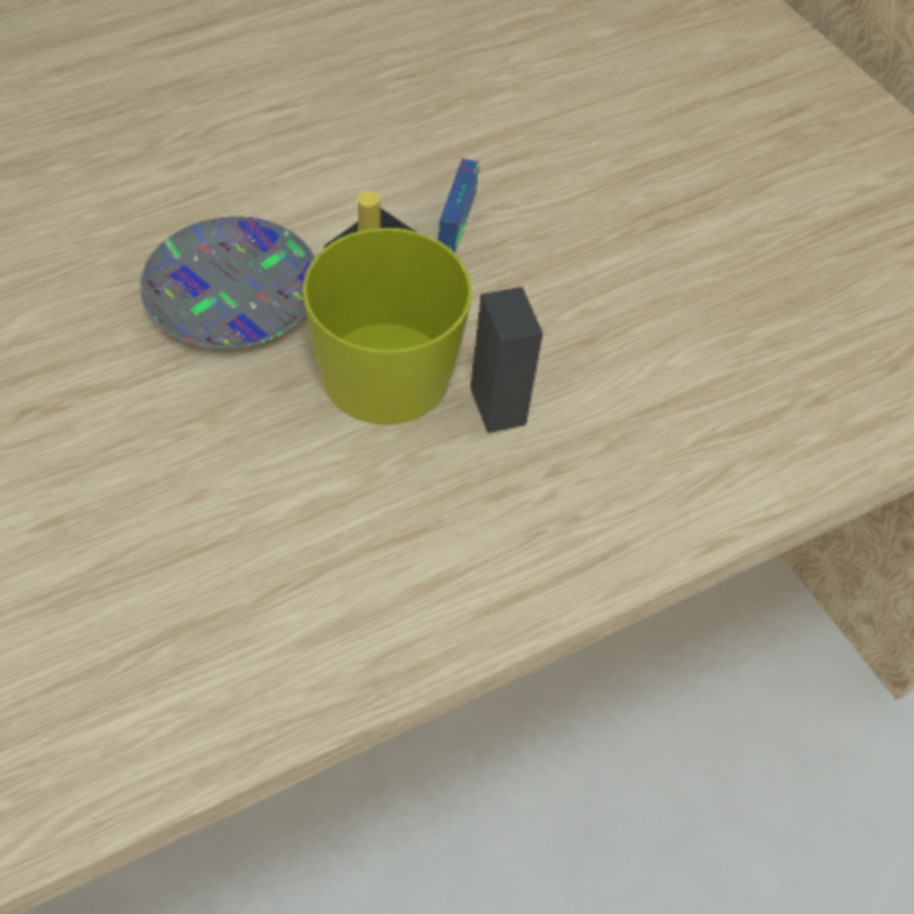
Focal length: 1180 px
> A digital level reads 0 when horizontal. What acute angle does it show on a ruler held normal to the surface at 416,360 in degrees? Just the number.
4
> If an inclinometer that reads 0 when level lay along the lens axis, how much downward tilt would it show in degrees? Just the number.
55
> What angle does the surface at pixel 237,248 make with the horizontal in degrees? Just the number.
2
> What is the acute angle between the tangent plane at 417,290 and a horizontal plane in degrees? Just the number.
84
